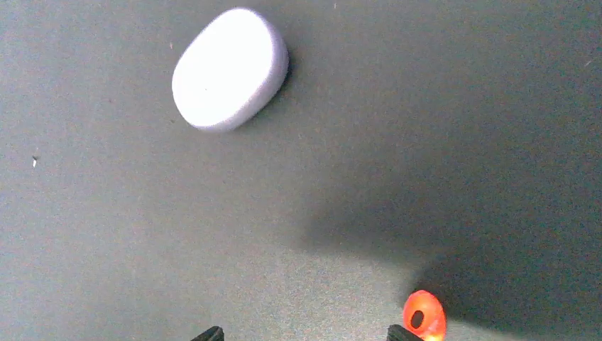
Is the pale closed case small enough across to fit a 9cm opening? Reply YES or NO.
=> YES
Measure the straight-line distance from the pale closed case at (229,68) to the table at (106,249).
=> The distance is about 16.5cm.
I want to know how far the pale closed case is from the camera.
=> Somewhere near 14.0cm.
